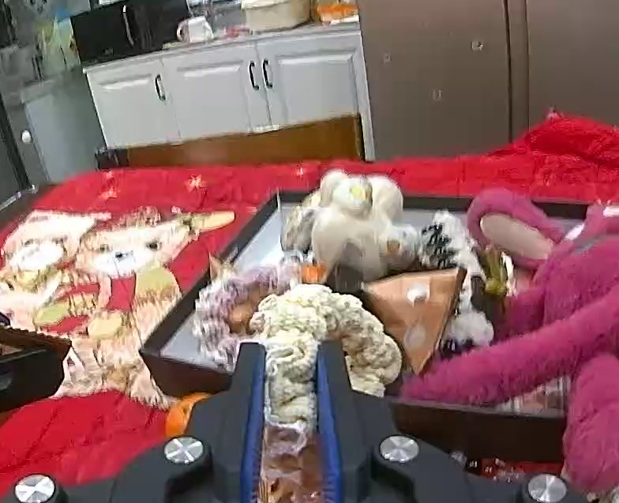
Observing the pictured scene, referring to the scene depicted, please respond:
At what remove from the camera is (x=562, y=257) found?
0.256 meters

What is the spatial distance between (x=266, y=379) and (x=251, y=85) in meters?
1.814

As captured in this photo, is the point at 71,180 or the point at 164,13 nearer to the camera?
the point at 71,180

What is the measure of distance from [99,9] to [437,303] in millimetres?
2127

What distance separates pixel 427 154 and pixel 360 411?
130.4 cm

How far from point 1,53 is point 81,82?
0.492 metres

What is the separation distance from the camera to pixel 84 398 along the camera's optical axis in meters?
0.295

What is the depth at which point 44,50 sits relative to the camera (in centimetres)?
185.4

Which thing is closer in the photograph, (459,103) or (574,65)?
(574,65)

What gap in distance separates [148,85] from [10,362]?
2.009 m

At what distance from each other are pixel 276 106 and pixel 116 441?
1688mm

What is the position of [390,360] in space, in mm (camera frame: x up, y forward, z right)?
(-35, 152, 26)

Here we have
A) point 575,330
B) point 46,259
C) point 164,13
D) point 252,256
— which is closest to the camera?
point 575,330

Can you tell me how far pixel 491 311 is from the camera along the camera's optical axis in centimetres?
24.8

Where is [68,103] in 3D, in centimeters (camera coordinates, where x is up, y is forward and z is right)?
(70.3, 203.6, -115.1)

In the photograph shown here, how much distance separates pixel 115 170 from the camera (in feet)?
2.183

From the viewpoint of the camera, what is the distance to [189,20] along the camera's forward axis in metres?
1.841

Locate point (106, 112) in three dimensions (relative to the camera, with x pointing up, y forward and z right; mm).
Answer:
(640, 2048, -938)

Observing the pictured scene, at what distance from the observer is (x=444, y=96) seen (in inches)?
47.83

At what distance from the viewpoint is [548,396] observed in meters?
0.236

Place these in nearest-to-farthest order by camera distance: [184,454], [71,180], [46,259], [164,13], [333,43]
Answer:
1. [184,454]
2. [46,259]
3. [71,180]
4. [333,43]
5. [164,13]

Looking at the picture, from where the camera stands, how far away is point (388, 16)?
44.90 inches

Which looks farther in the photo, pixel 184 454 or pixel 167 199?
pixel 167 199
